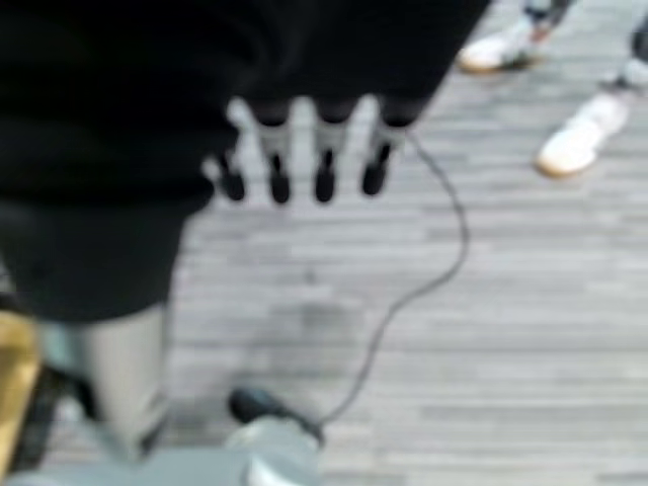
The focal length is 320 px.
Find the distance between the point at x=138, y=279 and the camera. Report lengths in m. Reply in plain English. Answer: In camera coordinates, the point at x=138, y=279 has a depth of 0.088 meters.
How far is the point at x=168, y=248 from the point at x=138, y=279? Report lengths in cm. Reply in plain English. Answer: The actual distance between the point at x=168, y=248 and the point at x=138, y=279 is close to 1.2 centimeters.
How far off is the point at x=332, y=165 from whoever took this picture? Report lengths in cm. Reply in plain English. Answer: Measured from the camera, the point at x=332, y=165 is 16.6 centimeters away.
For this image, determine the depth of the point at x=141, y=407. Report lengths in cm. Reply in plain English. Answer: The camera is separated from the point at x=141, y=407 by 16.2 centimeters.
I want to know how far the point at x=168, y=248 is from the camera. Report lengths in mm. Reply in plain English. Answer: The point at x=168, y=248 appears at a camera distance of 88 millimeters.
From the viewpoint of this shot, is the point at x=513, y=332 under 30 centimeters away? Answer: No
